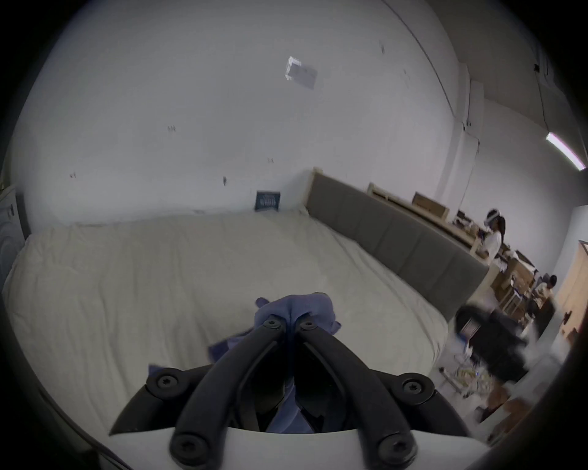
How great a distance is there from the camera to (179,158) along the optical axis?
2.427ft

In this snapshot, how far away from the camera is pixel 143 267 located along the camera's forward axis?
1.403 feet

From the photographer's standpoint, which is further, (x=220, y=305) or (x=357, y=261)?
(x=357, y=261)

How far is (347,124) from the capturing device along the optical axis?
117.2 centimetres

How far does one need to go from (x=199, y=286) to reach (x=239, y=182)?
736 millimetres

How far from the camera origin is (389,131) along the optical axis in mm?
1439

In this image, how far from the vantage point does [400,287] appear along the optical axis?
640 millimetres

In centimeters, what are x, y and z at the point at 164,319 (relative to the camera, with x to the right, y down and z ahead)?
(-32.2, 20.7, 32.1)

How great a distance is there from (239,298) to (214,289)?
0.266 ft

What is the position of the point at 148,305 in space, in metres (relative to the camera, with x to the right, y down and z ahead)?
(-0.383, 0.184, 0.329)

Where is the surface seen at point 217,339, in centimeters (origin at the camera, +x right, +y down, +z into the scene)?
(-18.0, 24.3, 33.9)

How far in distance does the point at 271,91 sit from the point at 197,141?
51.3cm

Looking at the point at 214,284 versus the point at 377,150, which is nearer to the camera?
the point at 214,284

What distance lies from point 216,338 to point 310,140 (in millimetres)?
1228

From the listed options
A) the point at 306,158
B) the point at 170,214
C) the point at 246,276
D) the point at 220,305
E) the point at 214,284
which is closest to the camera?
the point at 220,305

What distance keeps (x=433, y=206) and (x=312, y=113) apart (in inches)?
100.01

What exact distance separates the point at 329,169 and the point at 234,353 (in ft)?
4.68

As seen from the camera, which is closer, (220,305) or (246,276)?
(220,305)

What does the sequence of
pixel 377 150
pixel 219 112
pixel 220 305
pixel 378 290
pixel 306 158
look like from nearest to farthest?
pixel 220 305
pixel 378 290
pixel 219 112
pixel 306 158
pixel 377 150

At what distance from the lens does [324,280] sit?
62.3cm

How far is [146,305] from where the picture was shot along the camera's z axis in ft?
1.07

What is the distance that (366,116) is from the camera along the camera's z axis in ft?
3.98

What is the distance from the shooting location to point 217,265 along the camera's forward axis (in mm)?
556
